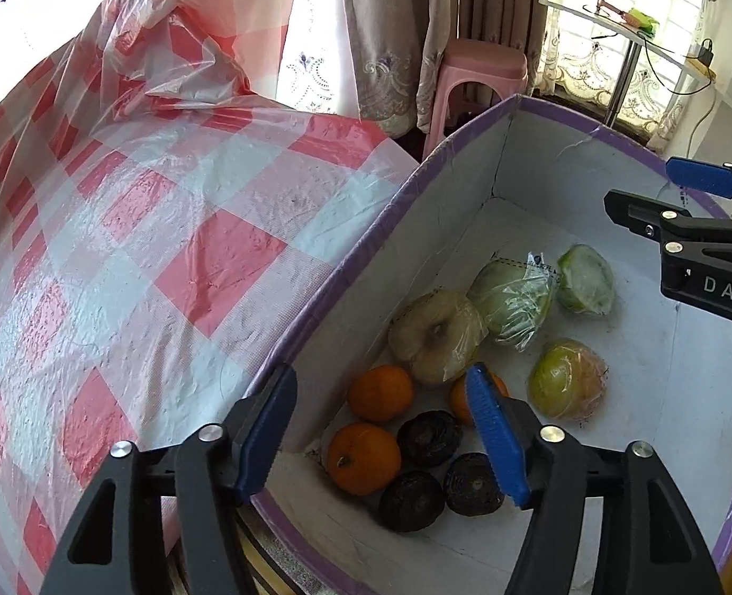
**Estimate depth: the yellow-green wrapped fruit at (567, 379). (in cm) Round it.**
18 cm

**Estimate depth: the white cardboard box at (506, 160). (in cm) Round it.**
25 cm

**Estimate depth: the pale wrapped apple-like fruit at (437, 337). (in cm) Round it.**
20 cm

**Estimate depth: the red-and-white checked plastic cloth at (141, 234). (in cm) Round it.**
16 cm

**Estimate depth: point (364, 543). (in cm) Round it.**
12 cm

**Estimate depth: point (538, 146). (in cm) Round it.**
23 cm

